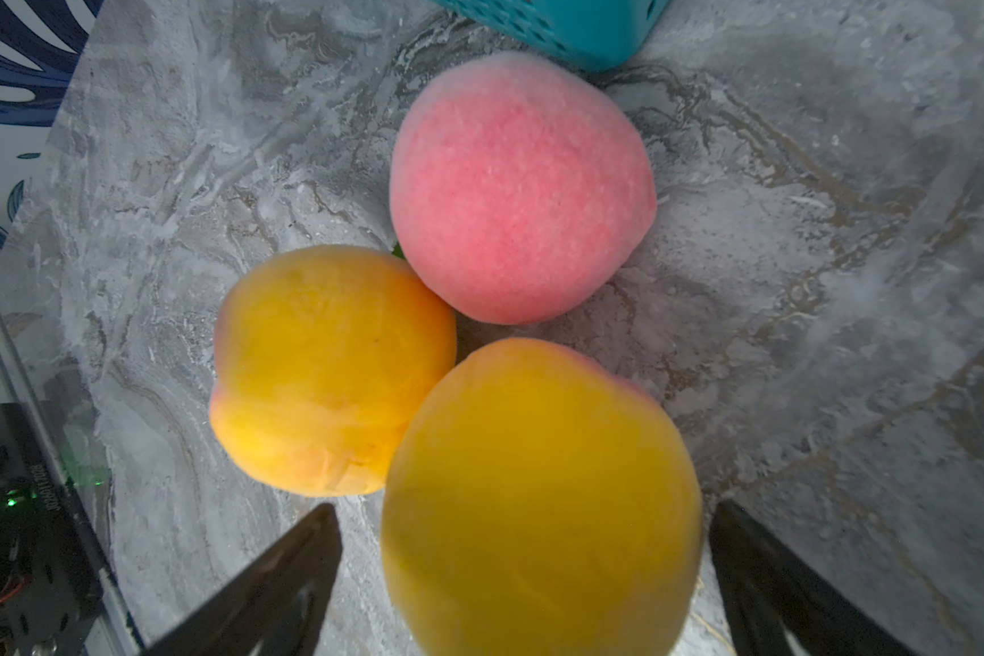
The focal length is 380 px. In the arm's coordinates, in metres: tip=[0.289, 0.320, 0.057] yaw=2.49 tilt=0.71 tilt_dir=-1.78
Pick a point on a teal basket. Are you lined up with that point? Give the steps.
Teal basket: pixel (585, 18)
Spot straight below the gripper: (531, 525)
Gap right in the image ~ 0.014 m
Gap up in the image ~ 0.138 m
Image right, in the arm's axes = (cos(yaw), sin(yaw)) = (cos(2.49), sin(2.49)) = (-0.795, 0.606)
Image up, in the arm's axes = (-sin(yaw), cos(yaw)) = (-0.606, -0.795)
Move = gap right * image right + gap up * image up = 0.014 * (-0.795, 0.606) + 0.138 * (-0.606, -0.795) = (-0.095, -0.101) m
Target = tip + move = (0.289, 0.320) + (-0.095, -0.101) = (0.194, 0.219) m
Length of the move = sqrt((-0.095)**2 + (-0.101)**2) = 0.139 m
Lined up (within 0.02 m)? 0.139 >= 0.02, so no
